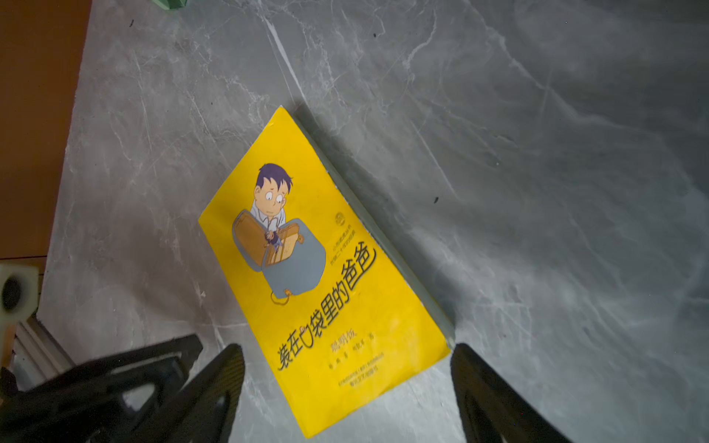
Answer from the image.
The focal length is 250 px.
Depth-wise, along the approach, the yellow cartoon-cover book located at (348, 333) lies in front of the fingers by 6.3 cm.
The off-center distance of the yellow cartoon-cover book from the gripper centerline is 0.3 cm to the right.
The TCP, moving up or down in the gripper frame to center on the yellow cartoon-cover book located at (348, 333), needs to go 6.5 cm down.
